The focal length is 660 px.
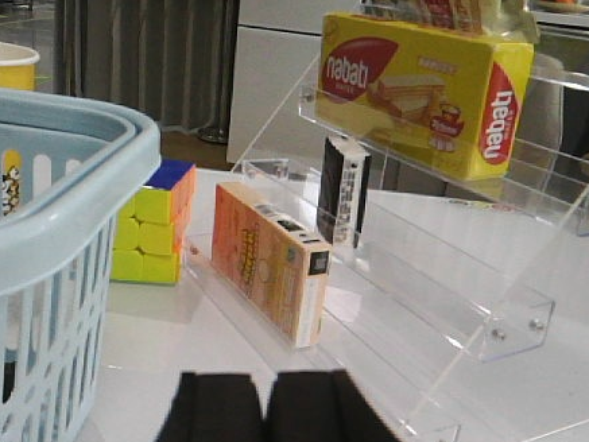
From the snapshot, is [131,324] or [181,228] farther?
[181,228]

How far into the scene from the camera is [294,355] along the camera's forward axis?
50.1 centimetres

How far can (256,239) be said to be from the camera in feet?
1.745

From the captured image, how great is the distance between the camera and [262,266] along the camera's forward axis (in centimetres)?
52.9

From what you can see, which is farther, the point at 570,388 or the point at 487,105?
the point at 570,388

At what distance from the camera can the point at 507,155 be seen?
0.474m

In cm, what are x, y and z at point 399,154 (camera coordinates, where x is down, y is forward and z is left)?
(-5.1, 51.8, -8.0)

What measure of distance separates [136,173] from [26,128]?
0.362 feet

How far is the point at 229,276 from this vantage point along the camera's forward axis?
23.01 inches

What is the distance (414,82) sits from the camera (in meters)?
0.495

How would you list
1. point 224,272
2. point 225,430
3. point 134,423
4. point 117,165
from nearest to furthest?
1. point 225,430
2. point 117,165
3. point 134,423
4. point 224,272

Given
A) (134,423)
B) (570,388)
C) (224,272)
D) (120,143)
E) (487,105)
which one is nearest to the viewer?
(120,143)

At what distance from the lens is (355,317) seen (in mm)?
569

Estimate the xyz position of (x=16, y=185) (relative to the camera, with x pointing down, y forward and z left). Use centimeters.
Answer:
(-2.2, 39.2, 16.7)

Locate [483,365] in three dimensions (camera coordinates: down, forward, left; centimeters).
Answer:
(11.3, 52.4, -14.6)

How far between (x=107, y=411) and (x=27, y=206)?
229mm

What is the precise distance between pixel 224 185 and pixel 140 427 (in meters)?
0.246

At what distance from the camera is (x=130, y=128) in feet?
1.141

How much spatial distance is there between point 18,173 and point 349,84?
0.286 meters

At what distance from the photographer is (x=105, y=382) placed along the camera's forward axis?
440 mm

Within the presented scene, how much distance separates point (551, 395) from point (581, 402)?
0.80 inches

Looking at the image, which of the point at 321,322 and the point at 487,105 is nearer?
the point at 487,105
